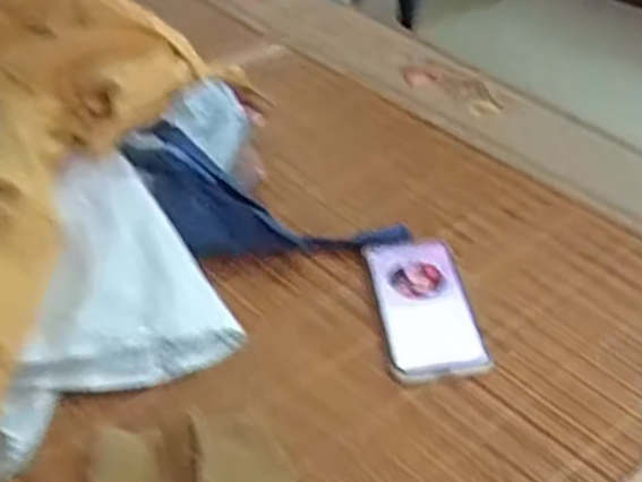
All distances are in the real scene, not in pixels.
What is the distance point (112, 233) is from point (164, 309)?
8.1 cm

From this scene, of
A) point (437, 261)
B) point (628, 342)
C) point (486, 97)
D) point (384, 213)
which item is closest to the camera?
point (628, 342)

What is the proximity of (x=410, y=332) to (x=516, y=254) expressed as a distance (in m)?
0.142

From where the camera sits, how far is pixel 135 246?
70.9 cm

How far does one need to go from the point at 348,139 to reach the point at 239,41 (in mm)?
310

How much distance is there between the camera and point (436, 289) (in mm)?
711

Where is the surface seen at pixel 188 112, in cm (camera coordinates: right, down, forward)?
(-11.6, -11.4, 81.7)

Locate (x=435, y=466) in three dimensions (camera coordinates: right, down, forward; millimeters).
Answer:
(77, 153, 575)

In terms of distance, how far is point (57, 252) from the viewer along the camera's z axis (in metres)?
0.692

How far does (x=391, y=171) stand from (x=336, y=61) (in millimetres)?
247

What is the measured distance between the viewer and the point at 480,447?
0.588 metres

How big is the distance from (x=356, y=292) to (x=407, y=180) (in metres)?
0.177

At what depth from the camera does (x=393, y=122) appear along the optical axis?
37.01 inches

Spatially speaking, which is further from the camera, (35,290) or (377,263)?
(377,263)

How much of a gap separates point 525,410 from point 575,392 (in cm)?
4.3

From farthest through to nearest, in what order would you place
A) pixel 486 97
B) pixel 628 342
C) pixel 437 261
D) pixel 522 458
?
pixel 486 97, pixel 437 261, pixel 628 342, pixel 522 458

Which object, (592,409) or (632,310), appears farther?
(632,310)

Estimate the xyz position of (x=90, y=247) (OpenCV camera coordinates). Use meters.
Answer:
(-0.177, 0.006, 0.706)

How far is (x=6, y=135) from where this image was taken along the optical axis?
734 millimetres

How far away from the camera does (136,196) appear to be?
0.735 m

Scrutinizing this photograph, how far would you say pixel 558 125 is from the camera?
0.937 metres

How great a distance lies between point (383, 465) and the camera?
0.574 meters

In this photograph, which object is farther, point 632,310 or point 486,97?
point 486,97
